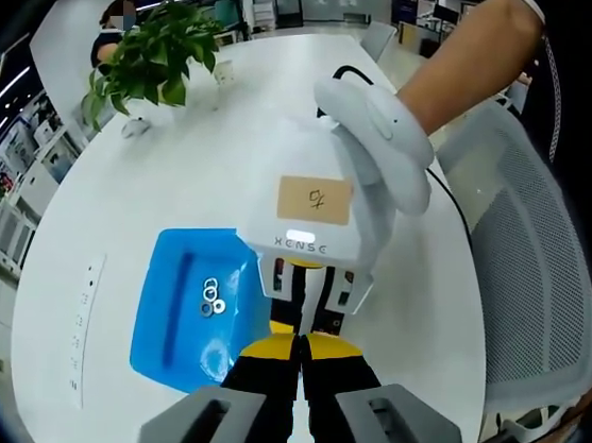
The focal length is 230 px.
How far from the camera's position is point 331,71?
609mm

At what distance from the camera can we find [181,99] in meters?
0.402

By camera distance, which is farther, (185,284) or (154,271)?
(185,284)

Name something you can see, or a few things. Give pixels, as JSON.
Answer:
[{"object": "leafy green plant", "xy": [145, 66]}]

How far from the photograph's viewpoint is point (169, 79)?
0.362m

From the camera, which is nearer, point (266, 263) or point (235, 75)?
point (266, 263)

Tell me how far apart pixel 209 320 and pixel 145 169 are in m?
0.369

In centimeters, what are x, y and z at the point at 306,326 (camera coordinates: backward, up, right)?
(-21.3, -10.8, 1.1)

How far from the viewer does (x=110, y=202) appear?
0.358 meters

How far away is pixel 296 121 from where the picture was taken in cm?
9.1

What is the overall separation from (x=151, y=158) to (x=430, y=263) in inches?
22.01

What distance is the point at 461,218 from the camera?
26.8 cm

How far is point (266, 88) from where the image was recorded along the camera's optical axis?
21.55 inches

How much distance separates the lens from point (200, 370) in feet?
0.615

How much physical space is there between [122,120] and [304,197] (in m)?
0.984

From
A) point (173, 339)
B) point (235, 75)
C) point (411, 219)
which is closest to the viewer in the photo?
point (173, 339)

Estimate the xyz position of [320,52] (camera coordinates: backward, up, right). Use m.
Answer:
(-0.788, 0.755, 0.104)

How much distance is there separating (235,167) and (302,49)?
890mm
